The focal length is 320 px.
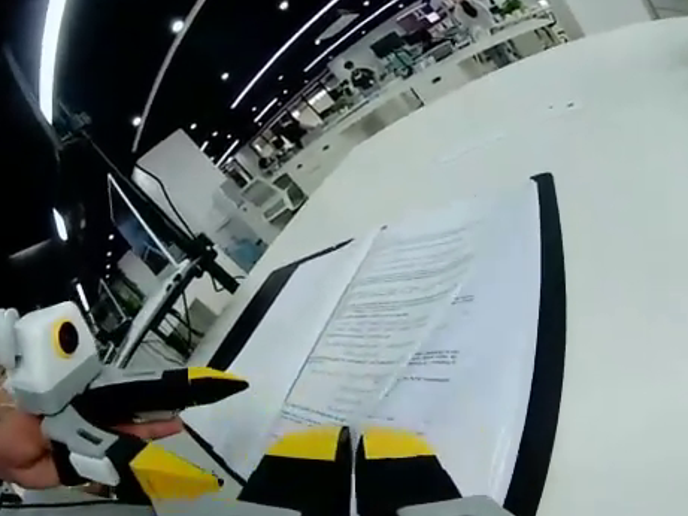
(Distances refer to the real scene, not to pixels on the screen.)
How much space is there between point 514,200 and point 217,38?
451.2 cm

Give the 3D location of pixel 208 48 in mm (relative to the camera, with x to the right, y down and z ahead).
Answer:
(-1790, -2877, 3275)

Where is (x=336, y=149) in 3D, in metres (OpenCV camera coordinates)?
(-0.063, -0.933, 2.606)

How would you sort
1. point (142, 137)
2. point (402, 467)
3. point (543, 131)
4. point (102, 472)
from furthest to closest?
point (142, 137), point (543, 131), point (102, 472), point (402, 467)

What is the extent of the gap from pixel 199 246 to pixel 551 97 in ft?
2.493

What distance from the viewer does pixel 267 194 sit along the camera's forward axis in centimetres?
330.2

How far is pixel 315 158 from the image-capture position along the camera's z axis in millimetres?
2741

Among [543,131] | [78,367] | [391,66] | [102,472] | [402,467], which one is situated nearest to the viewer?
[402,467]

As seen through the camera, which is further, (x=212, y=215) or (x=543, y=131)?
(x=212, y=215)

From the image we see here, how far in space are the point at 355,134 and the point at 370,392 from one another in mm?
2836

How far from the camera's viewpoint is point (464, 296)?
0.196 m

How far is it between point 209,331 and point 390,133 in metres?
0.739

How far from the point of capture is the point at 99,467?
104mm

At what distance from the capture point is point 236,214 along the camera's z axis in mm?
3706

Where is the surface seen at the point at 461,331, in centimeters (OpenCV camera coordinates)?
(7.0, 4.3, 17.4)

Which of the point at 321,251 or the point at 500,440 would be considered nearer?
the point at 500,440

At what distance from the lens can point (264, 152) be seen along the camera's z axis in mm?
5207

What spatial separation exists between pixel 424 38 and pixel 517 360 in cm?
499.2

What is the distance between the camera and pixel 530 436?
0.105 metres

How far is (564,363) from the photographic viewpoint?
4.75 inches

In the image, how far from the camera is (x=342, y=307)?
0.292 m

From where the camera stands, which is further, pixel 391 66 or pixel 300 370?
pixel 391 66

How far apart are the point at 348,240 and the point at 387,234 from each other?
10.0 centimetres
